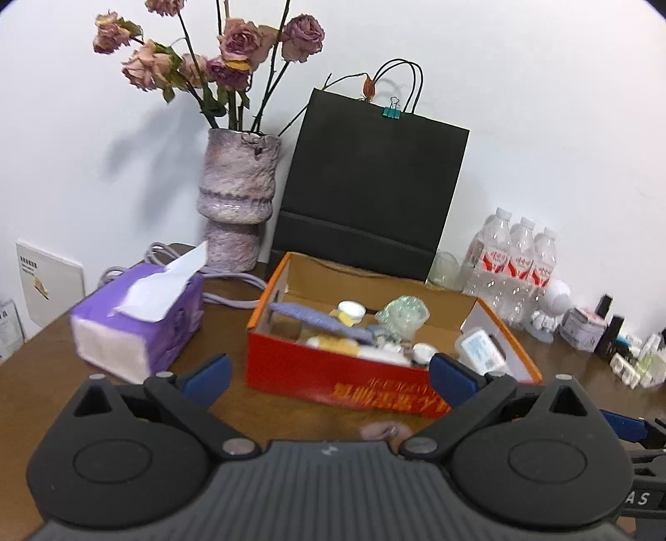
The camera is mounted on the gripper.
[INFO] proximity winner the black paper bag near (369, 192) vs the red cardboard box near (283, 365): the red cardboard box
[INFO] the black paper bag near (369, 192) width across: 247mm
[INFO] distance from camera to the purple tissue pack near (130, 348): 227mm
